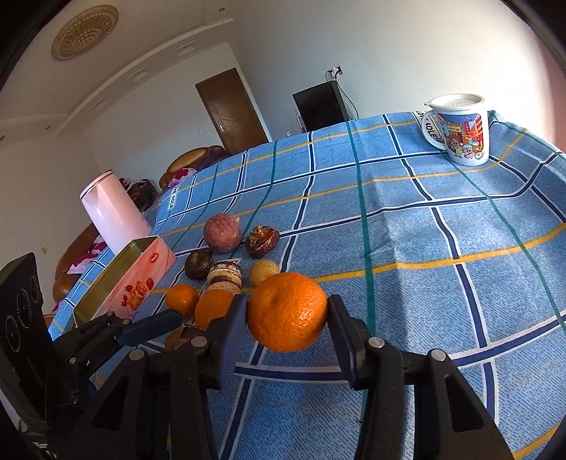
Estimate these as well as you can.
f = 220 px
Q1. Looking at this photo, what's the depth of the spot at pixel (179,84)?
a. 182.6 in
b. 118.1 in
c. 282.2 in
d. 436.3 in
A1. b

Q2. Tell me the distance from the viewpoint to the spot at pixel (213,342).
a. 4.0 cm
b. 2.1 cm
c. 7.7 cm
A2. c

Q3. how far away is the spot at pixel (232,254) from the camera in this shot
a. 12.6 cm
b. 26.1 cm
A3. b

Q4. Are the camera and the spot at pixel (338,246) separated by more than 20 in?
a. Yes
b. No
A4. b

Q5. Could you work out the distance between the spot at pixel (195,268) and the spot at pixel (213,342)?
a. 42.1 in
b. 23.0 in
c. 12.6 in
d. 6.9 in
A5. d

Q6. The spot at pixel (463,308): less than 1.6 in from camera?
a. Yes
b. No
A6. b

